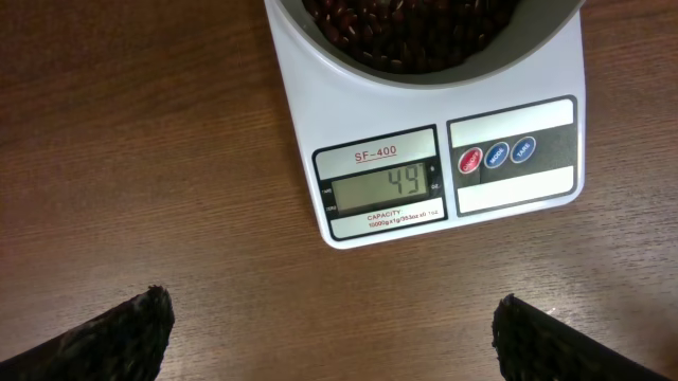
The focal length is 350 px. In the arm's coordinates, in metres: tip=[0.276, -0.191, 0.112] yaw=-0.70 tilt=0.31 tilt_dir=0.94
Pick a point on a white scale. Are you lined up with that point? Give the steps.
White scale: pixel (429, 160)
Spot straight below the gripper: (342, 222)
Gap right in the picture ≈ 0.048 m
Gap up in the picture ≈ 0.036 m
Picture right, in the arm's axes = (cos(yaw), sin(yaw)) = (cos(-0.70), sin(-0.70)) = (0.765, -0.644)
Picture up, in the arm's axes = (-sin(yaw), cos(yaw)) = (0.644, 0.765)
Move = gap right · picture right + gap up · picture up = 0.048 · (0.765, -0.644) + 0.036 · (0.644, 0.765) = (0.060, -0.003) m
Goal = tip + move = (0.276, -0.191) + (0.060, -0.003) = (0.336, -0.194) m
Length of the move = √(0.060² + (-0.003)²) = 0.060 m
Lined up (within 0.02 m)? 0.060 ≥ 0.02, so no
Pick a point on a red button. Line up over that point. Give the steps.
Red button: pixel (471, 157)
Spot straight below the gripper: (342, 222)
Gap right in the picture ≈ 0.070 m
Gap up in the picture ≈ 0.038 m
Picture right, in the arm's axes = (cos(yaw), sin(yaw)) = (cos(-0.70), sin(-0.70)) = (0.765, -0.644)
Picture up, in the arm's axes = (-sin(yaw), cos(yaw)) = (0.644, 0.765)
Move = gap right · picture right + gap up · picture up = 0.070 · (0.765, -0.644) + 0.038 · (0.644, 0.765) = (0.078, -0.016) m
Goal = tip + move = (0.276, -0.191) + (0.078, -0.016) = (0.354, -0.207) m
Length of the move = √(0.078² + (-0.016)²) = 0.080 m
Lined up before moving (within 0.02 m)? 0.080 ≥ 0.02, so no
